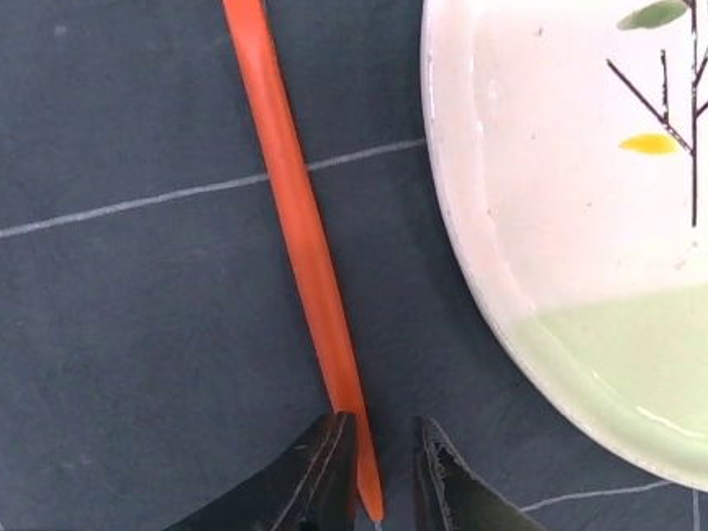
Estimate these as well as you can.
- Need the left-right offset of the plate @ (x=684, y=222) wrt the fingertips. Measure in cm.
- 6.9 cm right
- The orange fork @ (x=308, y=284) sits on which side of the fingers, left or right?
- left
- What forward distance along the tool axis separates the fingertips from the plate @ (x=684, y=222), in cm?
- 3.6 cm
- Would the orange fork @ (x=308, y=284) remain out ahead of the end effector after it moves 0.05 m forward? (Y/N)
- N
